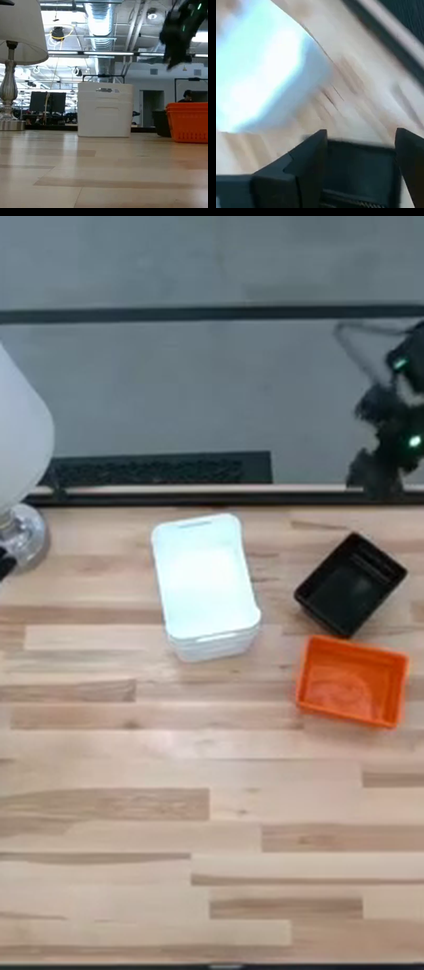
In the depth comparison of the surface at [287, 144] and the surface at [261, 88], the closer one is the surface at [261, 88].
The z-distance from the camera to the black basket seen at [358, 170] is 0.32 m.
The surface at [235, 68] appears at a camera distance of 0.32 m.
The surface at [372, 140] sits 0.32 m from the camera.
